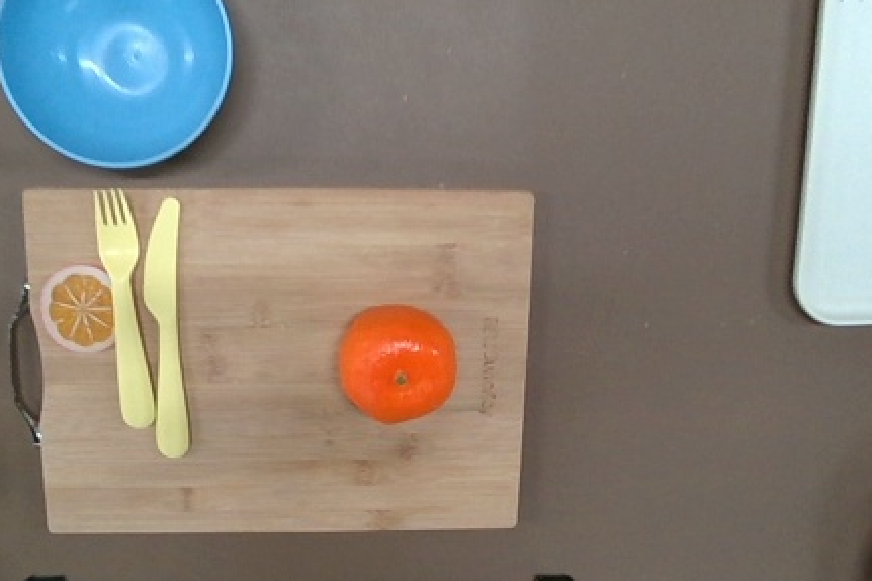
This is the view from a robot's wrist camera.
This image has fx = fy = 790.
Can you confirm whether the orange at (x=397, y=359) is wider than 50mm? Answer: yes
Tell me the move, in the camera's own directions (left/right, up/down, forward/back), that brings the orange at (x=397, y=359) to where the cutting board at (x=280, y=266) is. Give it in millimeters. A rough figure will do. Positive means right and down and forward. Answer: -75, -58, 42
